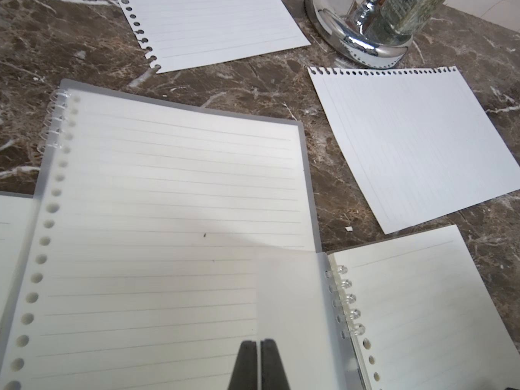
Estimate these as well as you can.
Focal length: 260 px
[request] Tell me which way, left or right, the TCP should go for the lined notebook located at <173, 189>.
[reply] Pretty sure it's left.
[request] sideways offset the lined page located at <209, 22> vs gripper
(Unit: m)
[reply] 0.047m left to line up with the lined page located at <209, 22>.
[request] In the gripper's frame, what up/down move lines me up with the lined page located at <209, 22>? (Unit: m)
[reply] The up/down move of the end effector in its own frame that lines it up with the lined page located at <209, 22> is 0.128m up.
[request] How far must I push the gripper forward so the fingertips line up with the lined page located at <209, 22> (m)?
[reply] 0.247m from the fingertips.
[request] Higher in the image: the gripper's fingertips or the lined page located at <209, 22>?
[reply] The lined page located at <209, 22> is higher in the image.
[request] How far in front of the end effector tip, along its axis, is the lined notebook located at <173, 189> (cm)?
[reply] Estimated 10.4cm.
